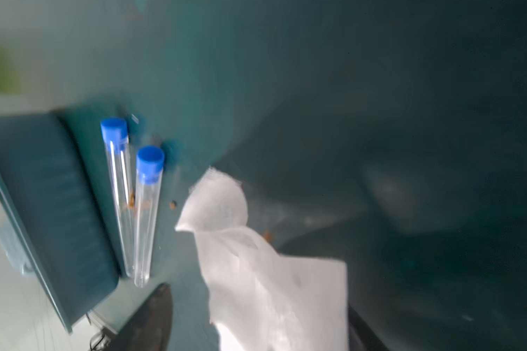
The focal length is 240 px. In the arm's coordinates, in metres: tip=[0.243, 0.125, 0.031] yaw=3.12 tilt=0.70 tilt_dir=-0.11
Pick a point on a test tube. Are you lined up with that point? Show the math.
Test tube: pixel (115, 127)
Going straight down, the gripper lands at: (276, 258)
Gap right in the picture ≈ -0.123 m
Gap up in the picture ≈ 0.042 m
Picture right, in the arm's axes = (cos(yaw), sin(yaw)) = (cos(3.12), sin(3.12)) = (-1.000, 0.022)
Picture up, in the arm's axes = (-sin(yaw), cos(yaw)) = (-0.022, -1.000)
Move = gap right × picture right + gap up × picture up = -0.123 × (-1.000, 0.022) + 0.042 × (-0.022, -1.000) = (0.122, -0.045) m
Goal = tip + move = (0.243, 0.125) + (0.122, -0.045) = (0.365, 0.080) m
Distance to move = √(0.122² + (-0.045)²) = 0.130 m
Lined up (within 0.02 m)? 0.130 ≥ 0.02, so no
